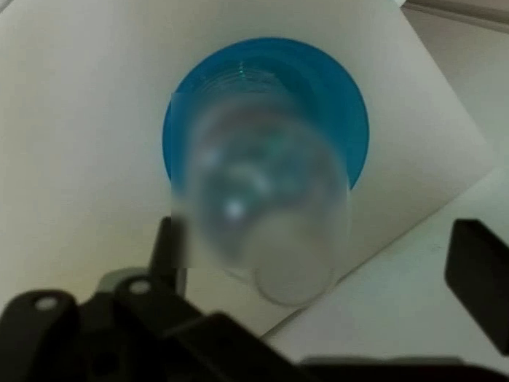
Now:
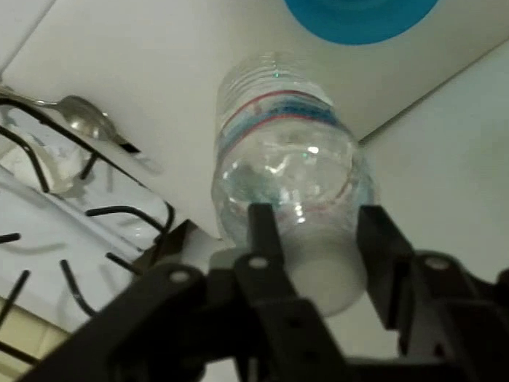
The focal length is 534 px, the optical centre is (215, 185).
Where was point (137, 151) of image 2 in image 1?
out of view
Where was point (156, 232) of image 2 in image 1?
out of view
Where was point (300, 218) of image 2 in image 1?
moved
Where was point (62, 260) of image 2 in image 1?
out of view
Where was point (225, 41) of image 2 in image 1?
[69, 232]
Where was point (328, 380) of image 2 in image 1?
on the gripper
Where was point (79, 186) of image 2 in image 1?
out of view
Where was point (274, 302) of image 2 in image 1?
on the gripper
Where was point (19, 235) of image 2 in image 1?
out of view
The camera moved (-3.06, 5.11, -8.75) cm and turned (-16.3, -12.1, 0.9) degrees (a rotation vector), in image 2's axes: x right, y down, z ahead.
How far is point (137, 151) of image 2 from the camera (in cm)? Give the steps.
Match in image 1: out of view, so can't triangulate
Estimated depth ≈ 55.9 cm
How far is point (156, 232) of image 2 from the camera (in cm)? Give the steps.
Match in image 1: out of view, so can't triangulate
Estimated depth ≈ 62.5 cm
